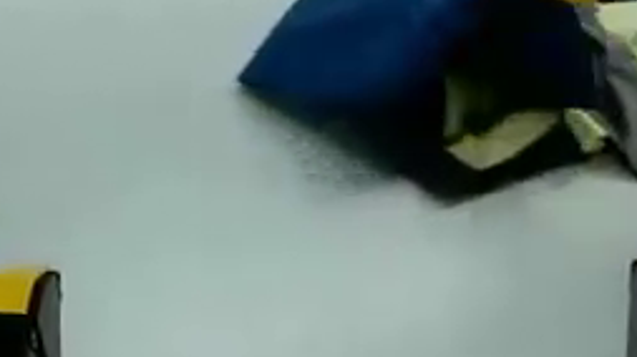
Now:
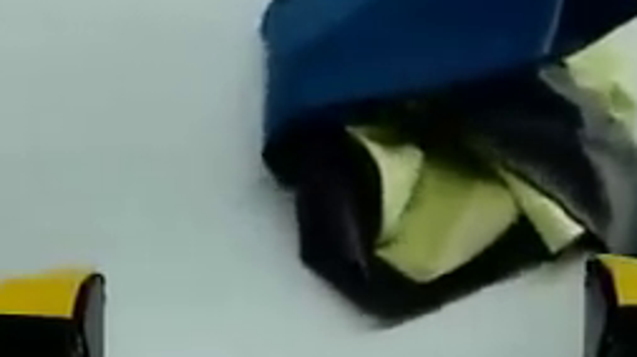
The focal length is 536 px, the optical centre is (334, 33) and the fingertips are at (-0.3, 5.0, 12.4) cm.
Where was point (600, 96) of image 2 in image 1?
[622, 38]
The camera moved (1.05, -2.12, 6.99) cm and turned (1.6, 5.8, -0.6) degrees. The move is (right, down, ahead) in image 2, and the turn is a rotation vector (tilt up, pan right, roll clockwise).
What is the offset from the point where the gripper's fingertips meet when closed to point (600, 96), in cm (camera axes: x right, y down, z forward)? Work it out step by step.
Match in image 1: (622, 38)
Lens distortion: too large to triangulate
Estimated depth ≈ 29.5 cm
Right of the camera ≈ 16.1 cm
Down from the camera ≈ 3.9 cm
From the fingertips = (right, down, depth) - fingertips = (16.1, 3.9, 29.5) - (-0.3, 5.0, 12.4) = (16.4, -1.1, 17.1) cm
Between the fingers? no
